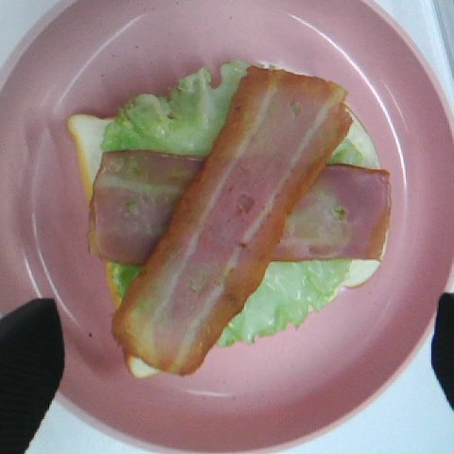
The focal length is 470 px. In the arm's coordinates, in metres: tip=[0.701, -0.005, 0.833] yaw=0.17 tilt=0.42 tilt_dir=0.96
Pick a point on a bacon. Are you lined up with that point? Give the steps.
Bacon: at (288, 118)
Going straight down, the gripper lands at: (196, 277)
Gap right in the picture ~ 0.036 m
Gap up in the picture ~ 0.063 m
Picture right, in the arm's axes = (cos(yaw), sin(yaw)) = (cos(0.17), sin(0.17)) = (0.986, 0.169)
Picture up, in the arm's axes = (-sin(yaw), cos(yaw)) = (-0.169, 0.986)
Move = gap right * picture right + gap up * picture up = 0.036 * (0.986, 0.169) + 0.063 * (-0.169, 0.986) = (0.025, 0.068) m
New position = tip + move = (0.701, -0.005) + (0.025, 0.068) = (0.726, 0.063) m
Length of the move = sqrt(0.025**2 + 0.068**2) = 0.072 m
Lined up (within 0.02 m)? 0.072 >= 0.02, so no
